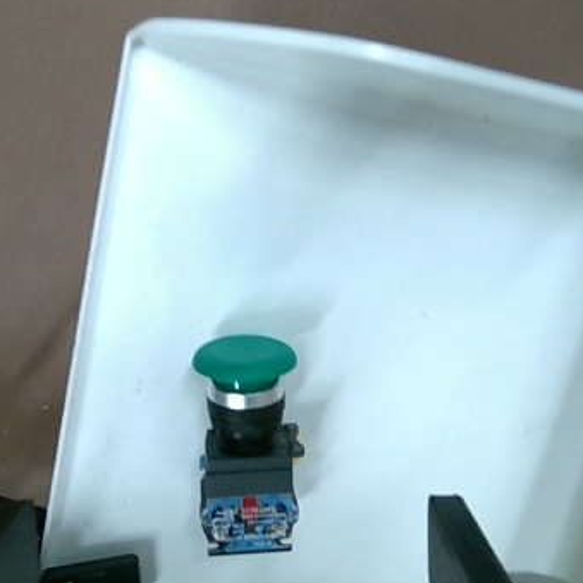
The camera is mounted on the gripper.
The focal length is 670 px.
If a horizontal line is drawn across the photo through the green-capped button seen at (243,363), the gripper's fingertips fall below it.
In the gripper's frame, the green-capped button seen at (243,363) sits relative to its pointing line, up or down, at 1.6 cm up.
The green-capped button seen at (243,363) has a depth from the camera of 24.1 cm.
